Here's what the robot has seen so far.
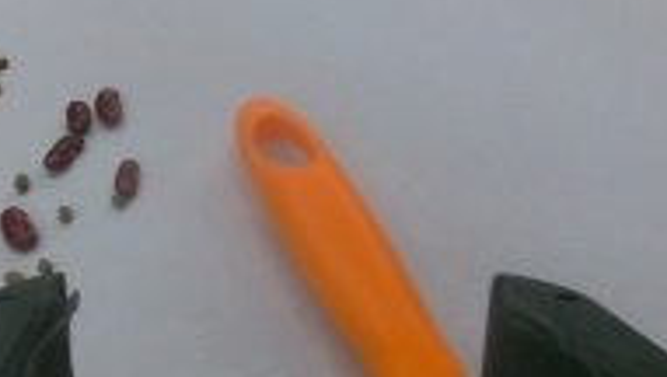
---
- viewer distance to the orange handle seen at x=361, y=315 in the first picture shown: 17.9 centimeters
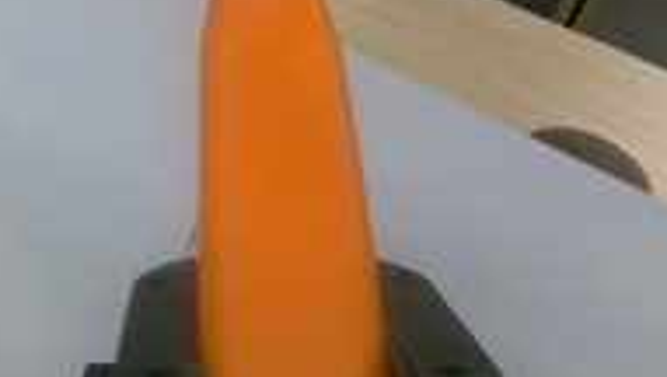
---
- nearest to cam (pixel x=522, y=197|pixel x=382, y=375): Pixel x=382, y=375
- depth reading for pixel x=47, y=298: 18.7 centimeters
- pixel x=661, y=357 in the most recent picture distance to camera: 21.4 centimeters
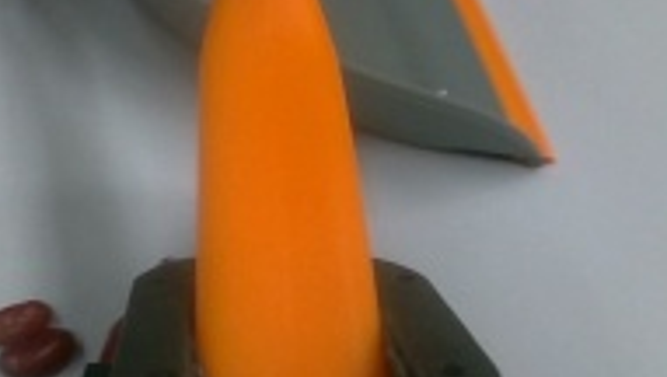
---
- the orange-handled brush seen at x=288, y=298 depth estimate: 8.3 centimeters
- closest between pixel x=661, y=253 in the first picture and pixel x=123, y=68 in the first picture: Pixel x=661, y=253 in the first picture
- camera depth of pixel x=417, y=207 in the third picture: 21.3 centimeters
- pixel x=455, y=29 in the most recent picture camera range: 26.5 centimeters
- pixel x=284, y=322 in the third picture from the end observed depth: 18.9 centimeters
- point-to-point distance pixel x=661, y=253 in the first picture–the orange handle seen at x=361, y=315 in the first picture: 8.5 centimeters
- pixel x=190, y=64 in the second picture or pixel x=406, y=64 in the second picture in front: Pixel x=190, y=64 in the second picture
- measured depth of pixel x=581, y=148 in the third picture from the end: 23.8 centimeters
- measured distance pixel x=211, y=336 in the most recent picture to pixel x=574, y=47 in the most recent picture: 24.0 centimeters
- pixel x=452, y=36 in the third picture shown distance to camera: 26.1 centimeters
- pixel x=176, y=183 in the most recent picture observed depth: 18.7 centimeters
